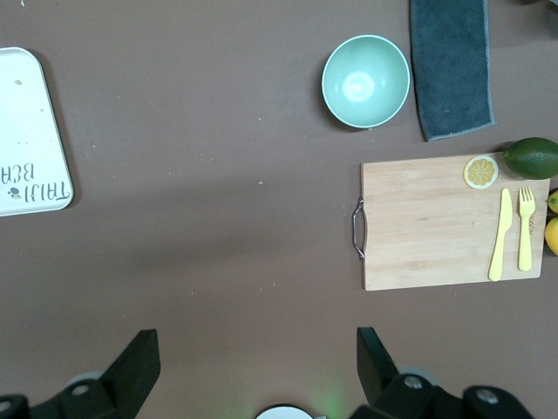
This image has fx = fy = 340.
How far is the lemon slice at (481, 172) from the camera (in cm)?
59.0
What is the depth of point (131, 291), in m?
0.636
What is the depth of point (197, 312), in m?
0.648
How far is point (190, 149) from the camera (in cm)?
57.9
